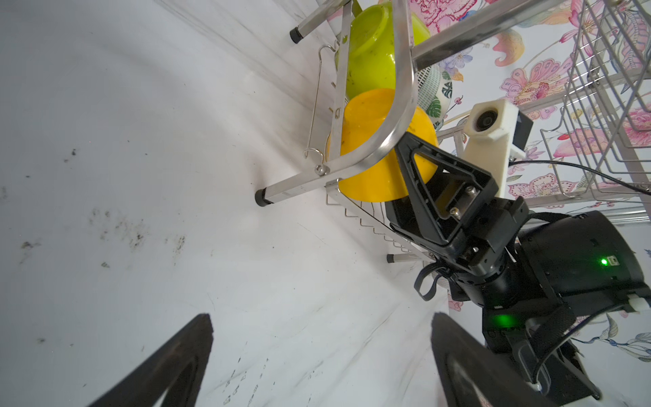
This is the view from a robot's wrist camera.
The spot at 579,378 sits 19 cm from the camera.
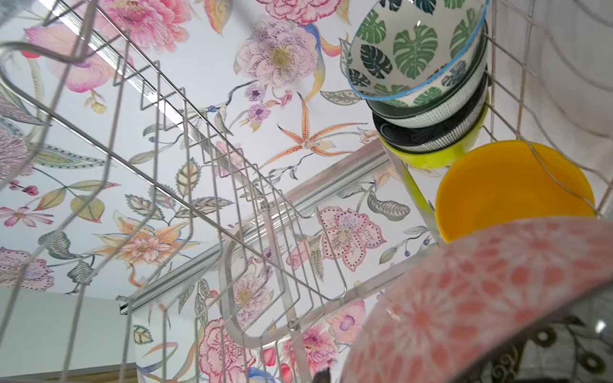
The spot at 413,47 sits 30 cm from the camera.
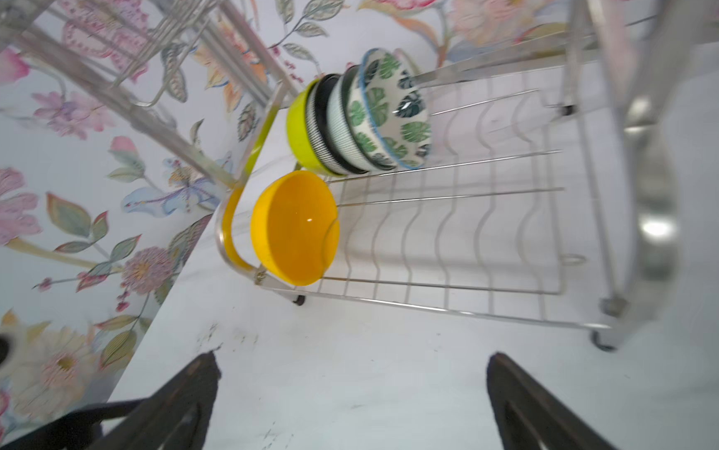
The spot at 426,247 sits 33 cm from the camera.
